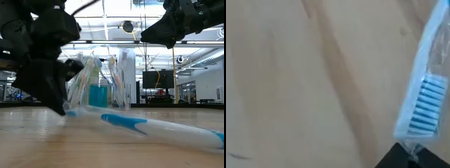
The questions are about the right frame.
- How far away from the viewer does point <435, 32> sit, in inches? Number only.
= 5.2
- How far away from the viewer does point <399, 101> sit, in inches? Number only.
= 4.9
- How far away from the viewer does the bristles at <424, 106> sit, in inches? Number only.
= 4.4
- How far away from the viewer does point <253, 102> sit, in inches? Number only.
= 5.6
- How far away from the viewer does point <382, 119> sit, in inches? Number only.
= 4.8
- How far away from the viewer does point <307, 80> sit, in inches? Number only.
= 5.5
